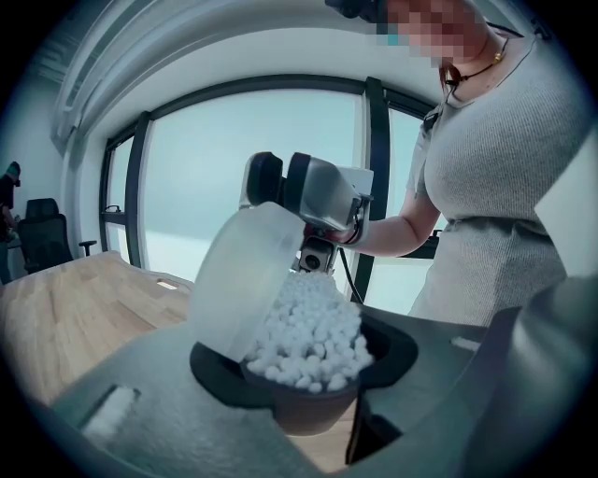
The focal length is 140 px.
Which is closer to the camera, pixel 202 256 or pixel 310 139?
pixel 310 139

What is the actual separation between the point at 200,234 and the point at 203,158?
46.4 centimetres

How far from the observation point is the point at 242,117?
24.83 inches

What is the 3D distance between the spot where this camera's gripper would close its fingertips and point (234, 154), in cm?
83.8

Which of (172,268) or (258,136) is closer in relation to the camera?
(258,136)

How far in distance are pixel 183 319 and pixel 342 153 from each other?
897 mm

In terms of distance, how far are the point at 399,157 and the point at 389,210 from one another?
1.032 feet

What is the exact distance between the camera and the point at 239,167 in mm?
679

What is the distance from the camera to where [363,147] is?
0.622 m

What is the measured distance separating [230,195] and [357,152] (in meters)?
0.714

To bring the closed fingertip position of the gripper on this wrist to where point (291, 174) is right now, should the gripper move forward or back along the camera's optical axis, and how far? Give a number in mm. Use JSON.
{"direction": "back", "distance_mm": 59}

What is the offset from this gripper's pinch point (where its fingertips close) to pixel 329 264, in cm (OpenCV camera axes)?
(2.2, -2.1, 4.2)

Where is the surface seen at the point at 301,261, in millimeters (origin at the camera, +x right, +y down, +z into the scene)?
(-1, 30, 157)

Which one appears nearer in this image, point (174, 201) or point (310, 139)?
point (310, 139)

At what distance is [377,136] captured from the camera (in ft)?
1.717

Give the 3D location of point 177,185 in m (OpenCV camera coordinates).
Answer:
(-0.800, -0.324, 0.705)

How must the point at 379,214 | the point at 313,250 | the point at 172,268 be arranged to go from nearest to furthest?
the point at 313,250 → the point at 379,214 → the point at 172,268

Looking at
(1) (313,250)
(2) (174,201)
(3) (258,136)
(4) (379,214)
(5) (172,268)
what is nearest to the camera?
(1) (313,250)

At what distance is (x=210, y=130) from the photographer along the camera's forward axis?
2.118 feet

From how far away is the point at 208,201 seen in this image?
0.713 m

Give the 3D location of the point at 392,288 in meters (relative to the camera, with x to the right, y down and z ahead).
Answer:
(0.554, 0.328, 0.743)

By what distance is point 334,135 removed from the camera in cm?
63.5

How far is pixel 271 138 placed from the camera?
64.9 centimetres

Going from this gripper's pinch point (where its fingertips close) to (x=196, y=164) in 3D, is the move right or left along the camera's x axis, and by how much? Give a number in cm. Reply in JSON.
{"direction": "left", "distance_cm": 64.6}

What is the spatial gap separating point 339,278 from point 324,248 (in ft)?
2.220

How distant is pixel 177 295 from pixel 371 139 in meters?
0.958

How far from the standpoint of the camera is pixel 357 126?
619 mm
